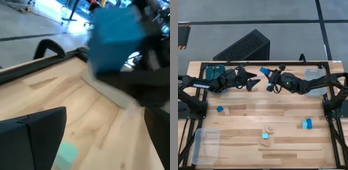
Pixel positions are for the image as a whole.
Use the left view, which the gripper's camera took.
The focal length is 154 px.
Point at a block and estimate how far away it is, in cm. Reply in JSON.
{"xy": [117, 38], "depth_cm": 10.1}
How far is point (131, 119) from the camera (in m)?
0.453
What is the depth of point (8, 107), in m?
0.288
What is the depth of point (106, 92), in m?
0.471
